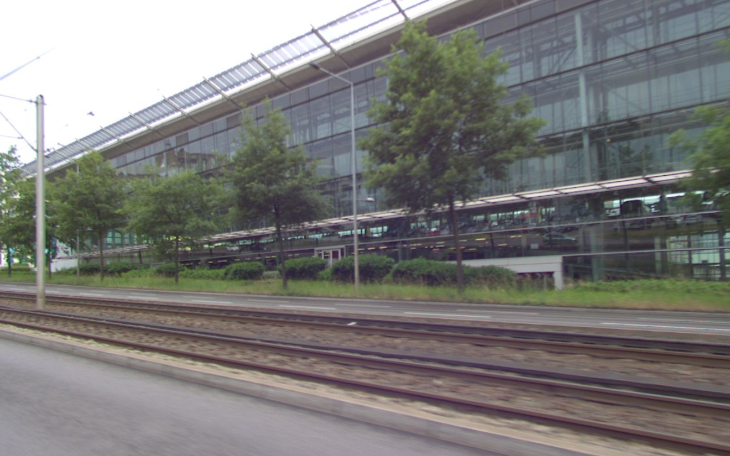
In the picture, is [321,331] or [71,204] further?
[71,204]

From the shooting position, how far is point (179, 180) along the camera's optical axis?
3860 cm

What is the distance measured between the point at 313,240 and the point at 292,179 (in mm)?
16069

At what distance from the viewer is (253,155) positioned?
30.9 m

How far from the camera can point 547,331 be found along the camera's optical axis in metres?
10.9

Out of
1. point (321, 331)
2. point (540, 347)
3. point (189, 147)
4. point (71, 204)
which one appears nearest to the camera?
point (540, 347)

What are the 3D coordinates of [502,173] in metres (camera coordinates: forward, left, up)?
(23.64, -5.86, 2.23)

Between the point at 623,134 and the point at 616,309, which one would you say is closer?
the point at 616,309

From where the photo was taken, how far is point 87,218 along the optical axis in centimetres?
4529

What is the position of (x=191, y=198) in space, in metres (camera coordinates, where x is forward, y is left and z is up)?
(41.00, 12.96, 2.13)

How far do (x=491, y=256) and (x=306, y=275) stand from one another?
1445cm

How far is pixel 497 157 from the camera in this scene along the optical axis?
2280 cm

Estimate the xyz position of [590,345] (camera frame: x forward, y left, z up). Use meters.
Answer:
(9.51, -3.89, -1.98)

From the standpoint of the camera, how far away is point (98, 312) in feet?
58.8

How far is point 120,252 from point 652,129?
61140 mm

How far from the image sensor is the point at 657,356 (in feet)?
24.9

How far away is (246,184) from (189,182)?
10.6 meters

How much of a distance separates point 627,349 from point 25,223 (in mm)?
59390

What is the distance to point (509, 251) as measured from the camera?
37.5 metres

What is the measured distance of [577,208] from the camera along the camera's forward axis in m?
52.5

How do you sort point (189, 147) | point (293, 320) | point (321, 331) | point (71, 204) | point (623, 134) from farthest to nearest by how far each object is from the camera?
point (189, 147), point (71, 204), point (623, 134), point (293, 320), point (321, 331)

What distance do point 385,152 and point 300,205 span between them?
26.5 feet

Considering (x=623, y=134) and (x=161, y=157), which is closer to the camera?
(x=623, y=134)
